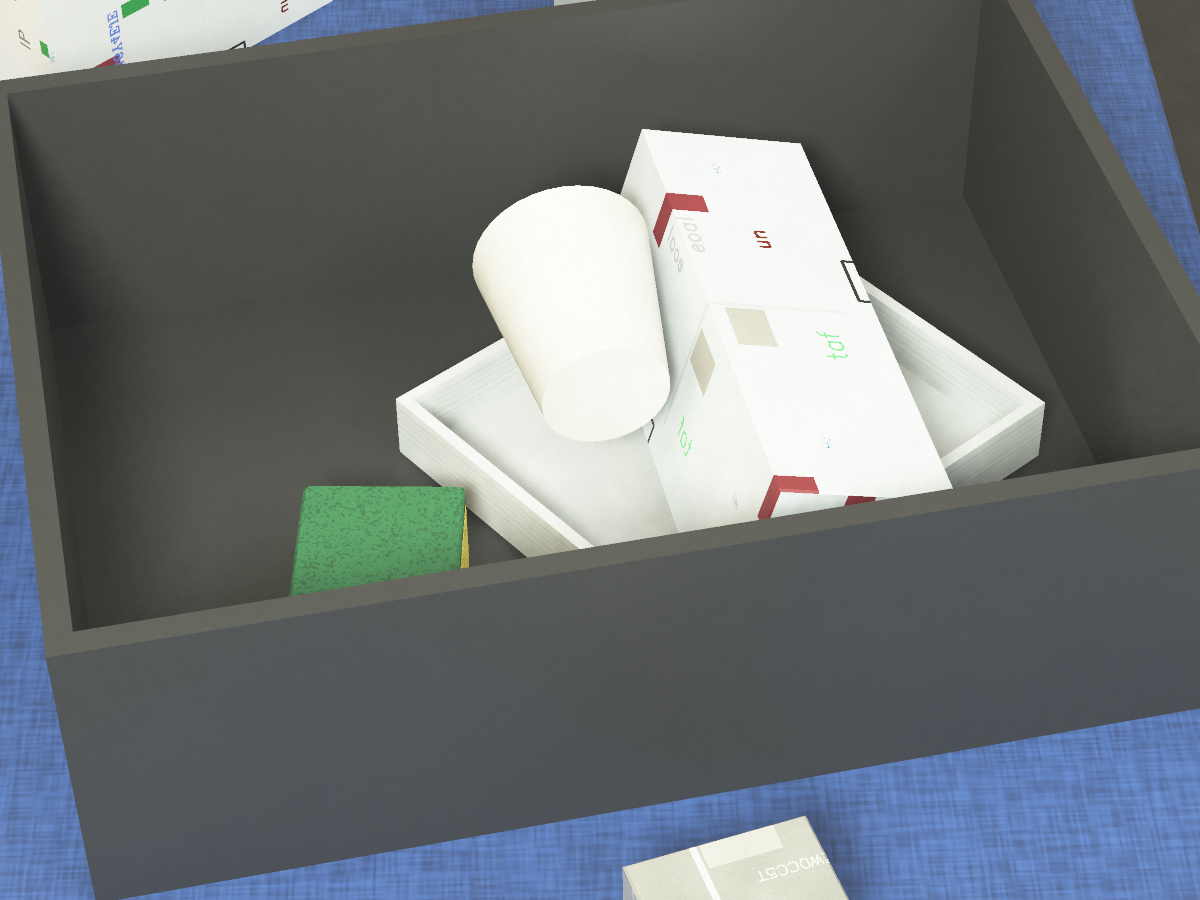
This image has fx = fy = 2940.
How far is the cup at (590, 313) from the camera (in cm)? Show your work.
Actual size ≈ 9.3 cm
Edge pixels: (532, 195), (645, 422)
Apparent size = √((645 - 532)² + (422 - 195)²) = 254 px
Distance from the camera = focal length · actual size / apparent size = 2940 · 9.3 / 254 = 107.6 cm
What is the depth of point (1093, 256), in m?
1.08
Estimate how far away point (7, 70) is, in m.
1.27
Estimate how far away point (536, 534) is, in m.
1.07
